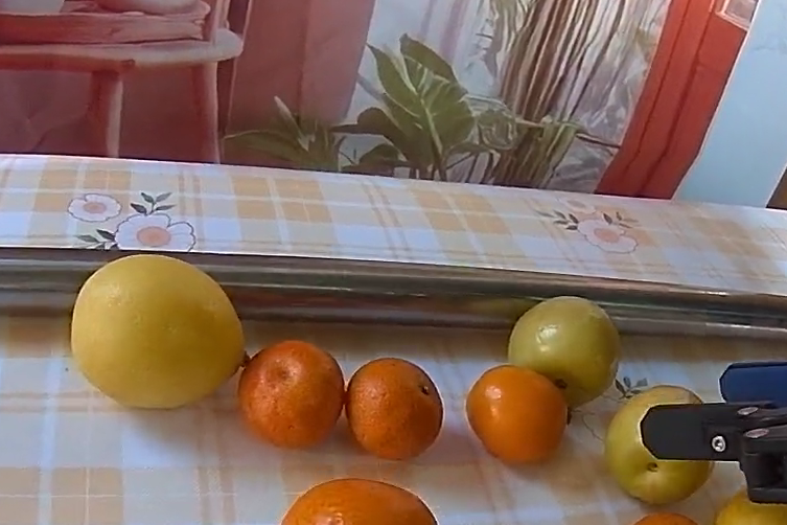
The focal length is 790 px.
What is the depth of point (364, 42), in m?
0.679
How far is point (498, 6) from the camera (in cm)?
65.8
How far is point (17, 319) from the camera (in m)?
0.305
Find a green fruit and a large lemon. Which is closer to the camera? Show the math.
Green fruit: pixel (566, 341), depth ≈ 30.7 cm
Large lemon: pixel (155, 332), depth ≈ 25.8 cm
Compare the depths: 25.8 < 30.7
Closer: large lemon
